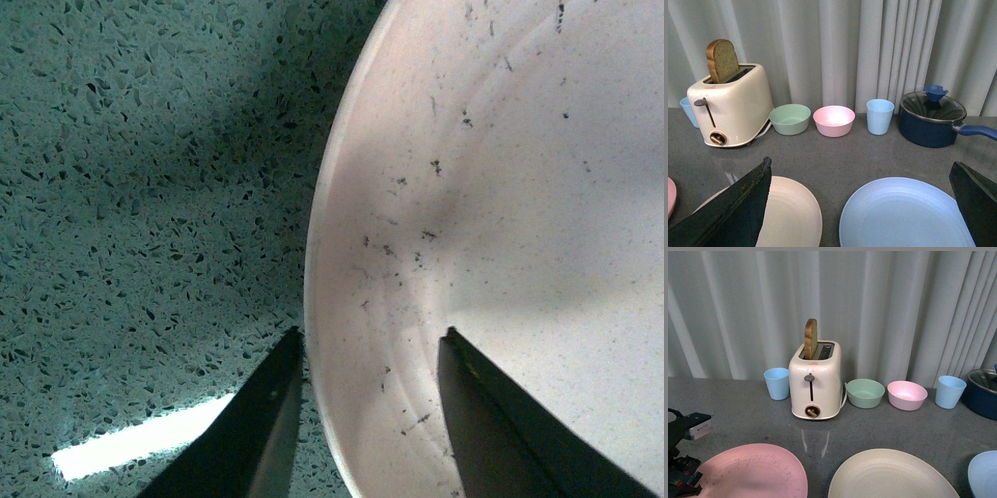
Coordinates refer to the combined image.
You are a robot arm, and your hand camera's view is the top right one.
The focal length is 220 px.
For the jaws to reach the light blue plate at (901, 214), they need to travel 99 millimeters to the right, 271 millimeters down and 171 millimeters forward.
